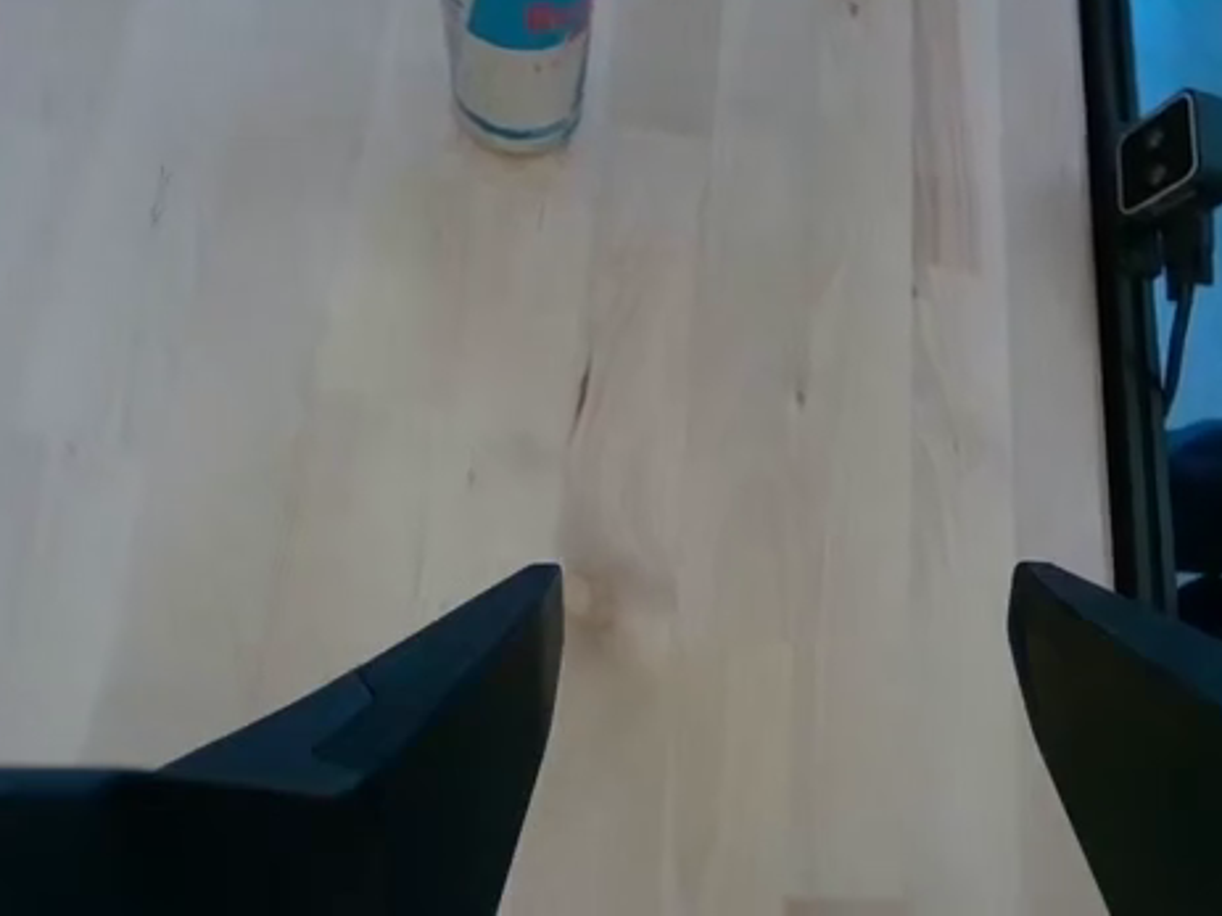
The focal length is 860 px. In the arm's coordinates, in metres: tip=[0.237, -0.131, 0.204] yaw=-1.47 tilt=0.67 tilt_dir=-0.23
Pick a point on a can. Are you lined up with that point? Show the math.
Can: at (518, 6)
Spot straight below the gripper: (585, 662)
Gap right in the image ~ -0.038 m
Gap up in the image ~ 0.203 m
Image right, in the arm's axes = (cos(yaw), sin(yaw)) = (cos(-1.47), sin(-1.47)) = (0.101, -0.995)
Image up, in the arm's axes = (-sin(yaw), cos(yaw)) = (0.995, 0.101)
Move = gap right * image right + gap up * image up = -0.038 * (0.101, -0.995) + 0.203 * (0.995, 0.101) = (0.198, 0.058) m
Target = tip + move = (0.237, -0.131) + (0.198, 0.058) = (0.435, -0.073) m
Length of the move = sqrt(0.198**2 + 0.058**2) = 0.206 m
Lined up (within 0.02 m)? 0.206 >= 0.02, so no
